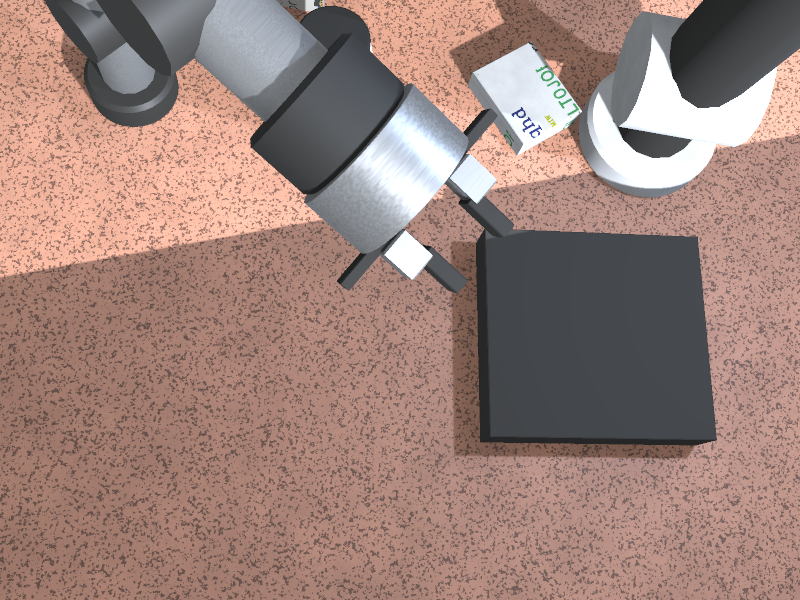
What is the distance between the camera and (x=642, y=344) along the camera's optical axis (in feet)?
2.47

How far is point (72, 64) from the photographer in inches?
31.93

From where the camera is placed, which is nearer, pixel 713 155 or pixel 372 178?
pixel 372 178

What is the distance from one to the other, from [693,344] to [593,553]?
0.20 metres

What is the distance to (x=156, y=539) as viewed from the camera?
0.71 meters

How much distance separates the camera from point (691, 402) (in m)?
0.74

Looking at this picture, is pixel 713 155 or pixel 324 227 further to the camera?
pixel 713 155

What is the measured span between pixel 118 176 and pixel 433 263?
0.45 metres

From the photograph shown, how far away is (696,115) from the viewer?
28.20 inches

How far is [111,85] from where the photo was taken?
2.504 feet

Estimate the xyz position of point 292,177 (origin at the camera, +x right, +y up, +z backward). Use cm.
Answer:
(-5.2, 5.9, -42.1)

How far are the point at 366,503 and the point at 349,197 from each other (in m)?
0.39

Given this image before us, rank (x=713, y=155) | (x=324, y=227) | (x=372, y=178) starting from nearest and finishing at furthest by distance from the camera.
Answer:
1. (x=372, y=178)
2. (x=324, y=227)
3. (x=713, y=155)

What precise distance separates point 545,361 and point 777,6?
1.059 feet

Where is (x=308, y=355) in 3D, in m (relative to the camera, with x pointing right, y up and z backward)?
(-0.080, -0.048, -0.762)

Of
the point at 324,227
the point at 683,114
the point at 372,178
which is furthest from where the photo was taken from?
the point at 324,227

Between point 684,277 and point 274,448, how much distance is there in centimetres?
38.8

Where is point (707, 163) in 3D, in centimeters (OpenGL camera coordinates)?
(28.8, 12.8, -82.0)

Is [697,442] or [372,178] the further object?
[697,442]

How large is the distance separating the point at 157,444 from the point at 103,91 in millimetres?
312

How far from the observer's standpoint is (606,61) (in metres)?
0.87

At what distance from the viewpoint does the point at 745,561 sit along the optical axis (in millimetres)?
756

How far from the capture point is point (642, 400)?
0.74 meters
